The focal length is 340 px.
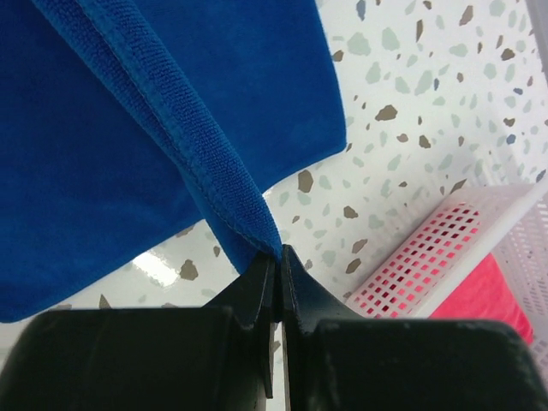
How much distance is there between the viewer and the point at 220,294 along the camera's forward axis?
89mm

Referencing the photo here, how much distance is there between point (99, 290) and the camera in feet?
0.86

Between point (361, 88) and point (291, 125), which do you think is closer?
point (291, 125)

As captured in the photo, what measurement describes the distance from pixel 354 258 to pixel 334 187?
0.276 feet

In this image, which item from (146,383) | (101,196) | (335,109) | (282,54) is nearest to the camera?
(146,383)

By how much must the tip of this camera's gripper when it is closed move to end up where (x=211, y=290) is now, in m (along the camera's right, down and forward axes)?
(-0.060, 0.053, 0.150)

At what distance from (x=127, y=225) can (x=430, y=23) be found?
0.32m

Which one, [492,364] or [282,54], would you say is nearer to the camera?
[492,364]

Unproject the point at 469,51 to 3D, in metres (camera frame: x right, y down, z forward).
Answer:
(0.189, -0.159, 0.334)

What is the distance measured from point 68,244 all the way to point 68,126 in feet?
0.27

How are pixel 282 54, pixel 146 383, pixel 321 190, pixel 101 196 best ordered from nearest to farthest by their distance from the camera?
pixel 146 383 < pixel 101 196 < pixel 282 54 < pixel 321 190

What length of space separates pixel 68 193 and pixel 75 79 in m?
0.08

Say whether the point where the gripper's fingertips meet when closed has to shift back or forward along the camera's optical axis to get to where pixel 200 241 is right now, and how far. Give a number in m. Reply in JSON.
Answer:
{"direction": "forward", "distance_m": 0.132}

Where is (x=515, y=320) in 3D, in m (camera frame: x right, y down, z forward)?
(0.326, 0.153, 0.463)

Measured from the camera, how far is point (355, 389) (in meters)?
0.03

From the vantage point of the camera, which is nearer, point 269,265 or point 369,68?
point 269,265

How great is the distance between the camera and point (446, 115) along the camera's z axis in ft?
1.13

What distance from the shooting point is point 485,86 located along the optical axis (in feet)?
1.16

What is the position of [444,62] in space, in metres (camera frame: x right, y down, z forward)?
(0.160, -0.144, 0.326)

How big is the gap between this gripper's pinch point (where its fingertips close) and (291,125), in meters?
0.16

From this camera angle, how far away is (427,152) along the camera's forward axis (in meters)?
0.35

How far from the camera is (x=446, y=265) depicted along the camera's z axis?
0.28 metres

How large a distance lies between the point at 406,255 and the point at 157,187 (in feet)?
0.80

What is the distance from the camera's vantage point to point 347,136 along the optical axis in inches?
12.10

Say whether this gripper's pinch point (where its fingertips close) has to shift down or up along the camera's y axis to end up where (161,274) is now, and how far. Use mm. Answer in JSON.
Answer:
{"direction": "down", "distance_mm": 35}

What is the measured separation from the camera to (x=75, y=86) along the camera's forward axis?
0.709 ft
